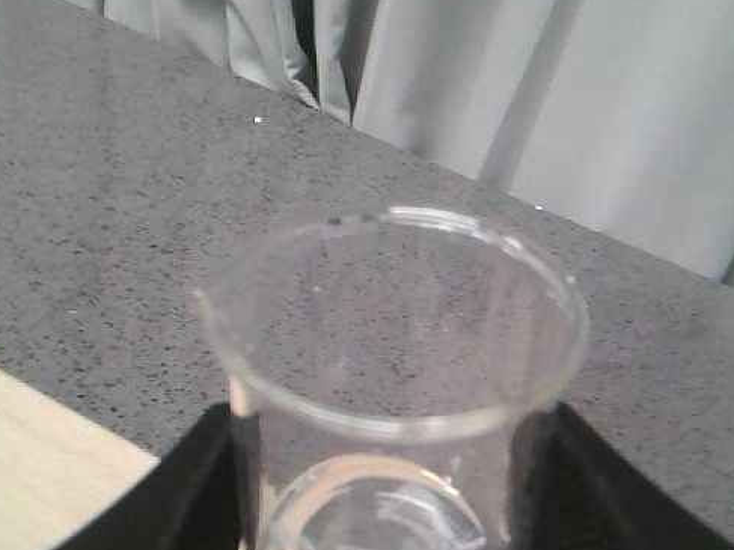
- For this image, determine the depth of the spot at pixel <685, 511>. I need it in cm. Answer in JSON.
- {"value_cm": 8.3}
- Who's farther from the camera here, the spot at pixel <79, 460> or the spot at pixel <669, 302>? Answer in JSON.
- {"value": "spot at pixel <669, 302>"}
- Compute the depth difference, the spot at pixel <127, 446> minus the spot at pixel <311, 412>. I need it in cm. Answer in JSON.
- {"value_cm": 21.4}
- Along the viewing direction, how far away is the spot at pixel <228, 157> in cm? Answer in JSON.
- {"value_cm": 49.8}
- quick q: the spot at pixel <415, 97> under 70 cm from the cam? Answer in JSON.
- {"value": true}
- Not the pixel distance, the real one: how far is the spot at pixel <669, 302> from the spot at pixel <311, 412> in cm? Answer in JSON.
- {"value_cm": 45.4}
